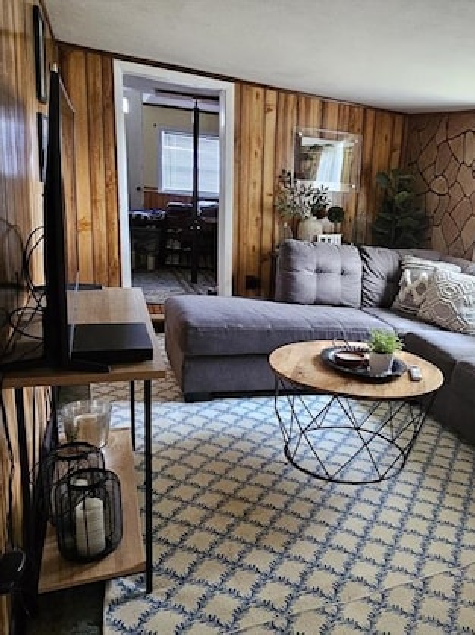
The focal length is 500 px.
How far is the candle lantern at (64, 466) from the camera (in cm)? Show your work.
Edge pixels: (44, 508), (103, 452)
Physical size ≈ 29.5 cm
Size in the image = √((103 − 44)² + (508 − 452)²) = 81 px
Distance = focal length × physical size ÷ size in the image = 500 × 29.5 ÷ 81 = 182.1 cm
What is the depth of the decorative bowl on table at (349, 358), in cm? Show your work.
Edge pixels: (331, 355), (367, 360)
Physical size ≈ 18.1 cm
Size in the image = √((367 − 331)² + (360 − 355)²) = 36 px
Distance = focal length × physical size ÷ size in the image = 500 × 18.1 ÷ 36 = 251.4 cm
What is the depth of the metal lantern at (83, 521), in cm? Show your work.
Edge pixels: (87, 467), (87, 562)
Physical size ≈ 30.5 cm
Size in the image = 562 − 467 = 95 px
Distance = focal length × physical size ÷ size in the image = 500 × 30.5 ÷ 95 = 160.5 cm
